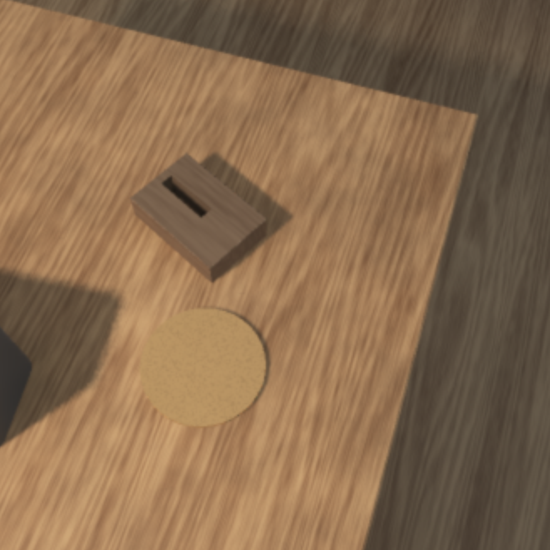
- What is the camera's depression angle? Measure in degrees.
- around 62 deg
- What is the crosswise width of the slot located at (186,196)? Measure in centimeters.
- around 1 cm
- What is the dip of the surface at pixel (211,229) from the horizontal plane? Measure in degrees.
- around 0 deg
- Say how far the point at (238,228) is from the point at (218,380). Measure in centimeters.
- around 12 cm
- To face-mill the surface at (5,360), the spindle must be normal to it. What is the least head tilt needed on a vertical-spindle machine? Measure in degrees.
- around 90 deg
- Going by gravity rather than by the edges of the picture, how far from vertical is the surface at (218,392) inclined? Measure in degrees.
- around 90 deg
